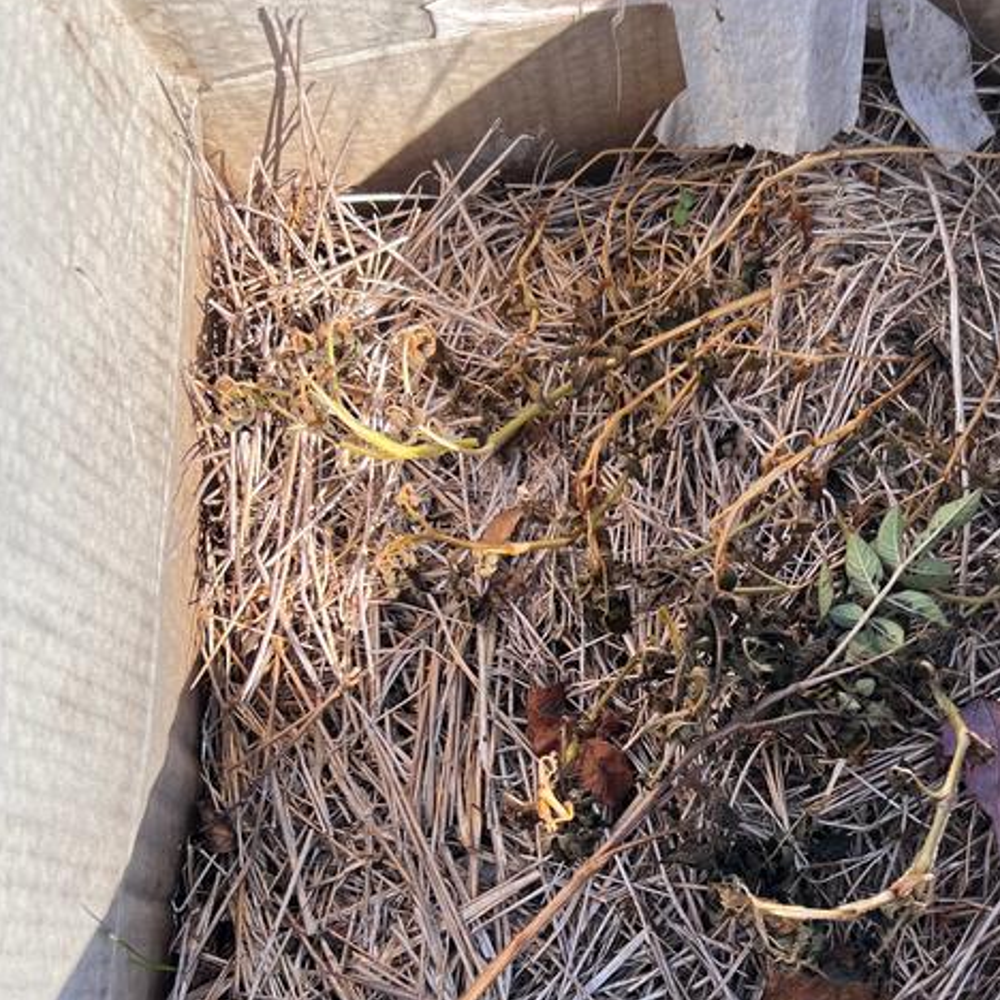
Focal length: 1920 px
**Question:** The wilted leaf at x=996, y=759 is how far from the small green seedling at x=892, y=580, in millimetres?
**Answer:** Around 69 mm, point to point.

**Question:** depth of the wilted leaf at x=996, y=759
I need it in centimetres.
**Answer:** The depth is 63.2 cm.

